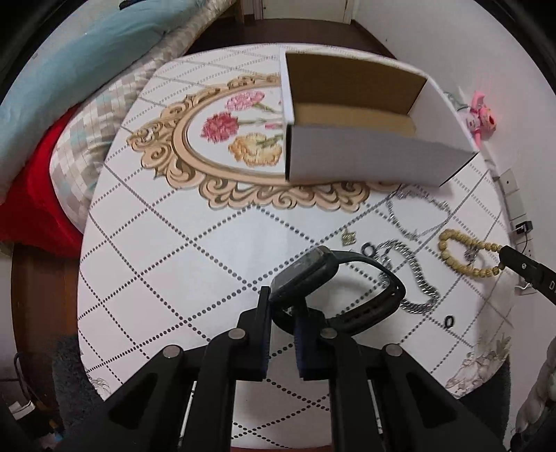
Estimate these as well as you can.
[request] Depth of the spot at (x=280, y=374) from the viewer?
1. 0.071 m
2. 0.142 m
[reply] 2.
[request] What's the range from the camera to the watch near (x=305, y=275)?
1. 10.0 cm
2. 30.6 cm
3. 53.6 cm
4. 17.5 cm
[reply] 1.
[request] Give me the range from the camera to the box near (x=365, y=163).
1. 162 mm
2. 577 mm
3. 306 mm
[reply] 1.
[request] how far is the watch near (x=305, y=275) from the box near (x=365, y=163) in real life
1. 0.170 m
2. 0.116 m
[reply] 2.
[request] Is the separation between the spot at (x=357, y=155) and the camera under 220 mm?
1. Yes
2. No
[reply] 1.
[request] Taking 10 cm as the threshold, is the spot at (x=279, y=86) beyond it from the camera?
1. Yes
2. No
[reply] 1.
